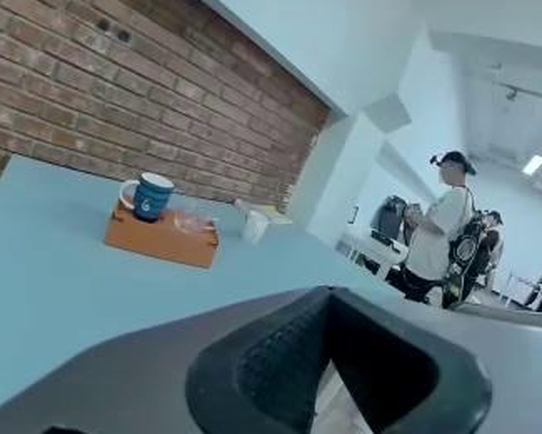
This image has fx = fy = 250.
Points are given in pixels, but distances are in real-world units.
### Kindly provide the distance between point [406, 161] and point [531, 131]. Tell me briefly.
The distance is about 265.9 cm.

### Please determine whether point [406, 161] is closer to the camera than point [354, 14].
no

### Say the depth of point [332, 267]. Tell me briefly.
I'd say 94.8 cm.

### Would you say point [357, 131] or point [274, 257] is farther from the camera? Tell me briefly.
It would be point [357, 131].

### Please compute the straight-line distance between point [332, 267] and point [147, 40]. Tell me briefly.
Looks like 100.7 cm.

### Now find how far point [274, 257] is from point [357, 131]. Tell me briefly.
It comes to 86.2 cm.

